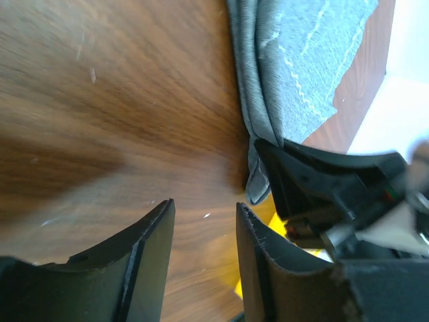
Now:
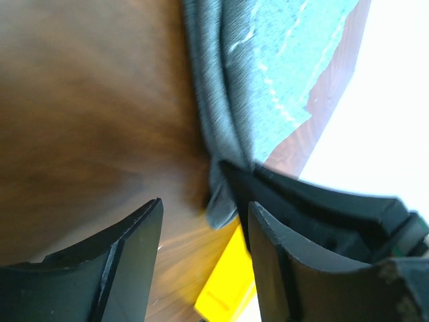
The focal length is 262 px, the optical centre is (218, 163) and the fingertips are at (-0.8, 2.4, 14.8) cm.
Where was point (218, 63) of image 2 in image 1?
[253, 57]
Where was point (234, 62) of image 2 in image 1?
[264, 55]
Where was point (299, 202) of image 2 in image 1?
[317, 164]
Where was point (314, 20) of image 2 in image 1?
[333, 25]
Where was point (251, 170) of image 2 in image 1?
[281, 144]
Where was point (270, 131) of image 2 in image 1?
[299, 123]
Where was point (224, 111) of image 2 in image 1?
[258, 95]
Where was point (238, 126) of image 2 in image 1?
[268, 106]
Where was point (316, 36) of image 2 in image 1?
[336, 39]
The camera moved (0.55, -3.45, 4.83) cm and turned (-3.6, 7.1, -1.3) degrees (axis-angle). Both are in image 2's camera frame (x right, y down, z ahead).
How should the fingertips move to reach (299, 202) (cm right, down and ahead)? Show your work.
In image 1: (317, 164)
Lens distortion: small
With the camera's turn undone = (317, 164) rotated by (3.6, -7.1, 1.3) degrees = (282, 150)
Parallax in y = 150 - 202 = -52 px
Pixels from centre = 150 - 163 = -13 px
Depth = (focal length * move down - pixels from centre * move ahead) / parallax = (262 * (-3.45) - (-13) * 4.83) / (-52) = (-903.9 - (-62.79)) / (-52) = -841.11 / (-52) = 16.2 cm
Right of the camera = (x - centre x) * depth / focal length = (299 - 218) * 16.2 / 262 = 5.0 cm
Down from the camera = (y - centre y) * depth / focal length = (202 - 163) * 16.2 / 262 = 2.4 cm
Offset = (right, down, depth) - fingertips = (5.0, 2.4, 16.2) - (-0.8, 2.4, 14.8) = (5.8, 0.0, 1.4) cm
Between the fingers? no
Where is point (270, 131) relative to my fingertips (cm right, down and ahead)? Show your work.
In image 1: (299, 123)
Lens distortion: small
With the camera's turn undone = (299, 123) rotated by (3.6, -7.1, 1.3) degrees = (266, 109)
Parallax in y = 109 - 131 = -22 px
Pixels from centre = 109 - 163 = -54 px
Depth = (focal length * move down - pixels from centre * move ahead) / parallax = (262 * (-3.45) - (-54) * 4.83) / (-22) = (-903.9 - (-260.82)) / (-22) = -643.08 / (-22) = 29.2 cm
Right of the camera = (x - centre x) * depth / focal length = (270 - 218) * 29.2 / 262 = 5.8 cm
Down from the camera = (y - centre y) * depth / focal length = (131 - 163) * 29.2 / 262 = -3.6 cm
Offset = (right, down, depth) - fingertips = (5.8, -3.6, 29.2) - (-0.8, 2.4, 14.8) = (6.6, -6.0, 14.4) cm
Between the fingers? no
